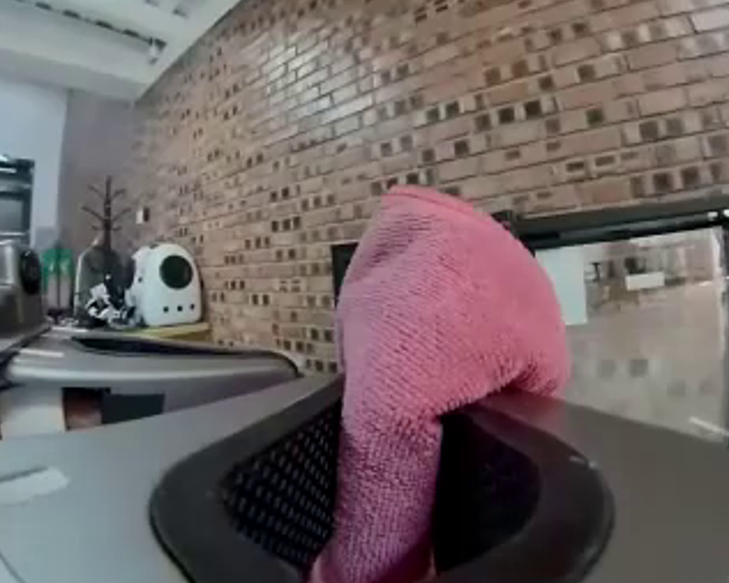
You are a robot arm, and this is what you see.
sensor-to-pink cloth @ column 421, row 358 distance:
0.089 m
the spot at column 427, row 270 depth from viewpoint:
0.097 m
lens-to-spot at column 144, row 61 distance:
2.191 m
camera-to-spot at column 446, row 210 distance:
0.103 m
